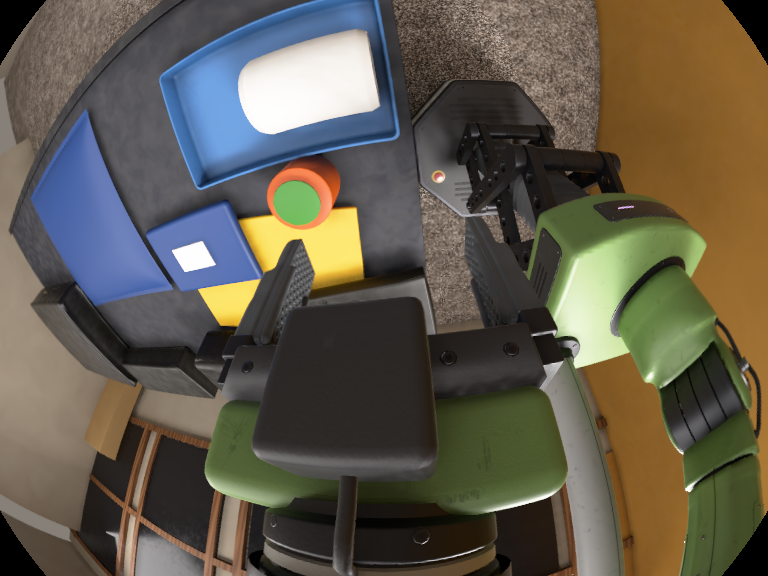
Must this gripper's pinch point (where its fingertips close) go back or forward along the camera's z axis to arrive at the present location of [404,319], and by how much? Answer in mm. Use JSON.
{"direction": "back", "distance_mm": 105}

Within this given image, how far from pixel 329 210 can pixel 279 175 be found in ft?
0.280

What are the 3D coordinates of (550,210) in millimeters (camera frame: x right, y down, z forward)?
(180, -84, 243)

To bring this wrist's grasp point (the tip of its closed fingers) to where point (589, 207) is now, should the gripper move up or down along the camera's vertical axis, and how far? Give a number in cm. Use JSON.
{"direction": "up", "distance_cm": 6.0}

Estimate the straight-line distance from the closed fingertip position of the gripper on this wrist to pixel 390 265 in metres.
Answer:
0.363

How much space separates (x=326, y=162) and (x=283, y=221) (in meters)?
0.108

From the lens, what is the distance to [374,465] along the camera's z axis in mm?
33

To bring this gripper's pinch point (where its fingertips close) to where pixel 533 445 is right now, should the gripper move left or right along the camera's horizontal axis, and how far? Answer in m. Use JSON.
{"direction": "right", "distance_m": 0.032}

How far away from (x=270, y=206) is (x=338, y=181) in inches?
4.32

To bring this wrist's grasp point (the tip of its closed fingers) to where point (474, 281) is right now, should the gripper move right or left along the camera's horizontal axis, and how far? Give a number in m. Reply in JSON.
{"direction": "right", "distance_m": 0.047}

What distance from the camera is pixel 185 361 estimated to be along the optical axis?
0.697m

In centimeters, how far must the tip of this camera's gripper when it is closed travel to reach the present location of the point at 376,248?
33.9

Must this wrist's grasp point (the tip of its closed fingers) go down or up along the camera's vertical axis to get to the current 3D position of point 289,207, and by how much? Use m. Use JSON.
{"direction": "up", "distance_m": 0.084}

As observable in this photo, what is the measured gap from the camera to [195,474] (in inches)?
42.85

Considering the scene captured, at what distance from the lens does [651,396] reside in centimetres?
67.6

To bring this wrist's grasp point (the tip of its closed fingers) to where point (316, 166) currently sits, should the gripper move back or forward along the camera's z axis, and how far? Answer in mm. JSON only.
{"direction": "forward", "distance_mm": 175}

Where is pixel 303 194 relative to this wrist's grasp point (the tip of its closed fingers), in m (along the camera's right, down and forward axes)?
(-0.105, -0.097, 0.166)

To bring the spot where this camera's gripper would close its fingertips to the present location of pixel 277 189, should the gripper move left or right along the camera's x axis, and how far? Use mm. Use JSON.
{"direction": "left", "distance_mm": 141}

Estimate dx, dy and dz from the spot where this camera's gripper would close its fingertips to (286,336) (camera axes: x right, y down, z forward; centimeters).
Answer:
(-2.1, 3.5, -10.3)

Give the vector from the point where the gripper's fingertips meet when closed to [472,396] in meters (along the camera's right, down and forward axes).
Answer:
(0.021, 0.052, -0.096)
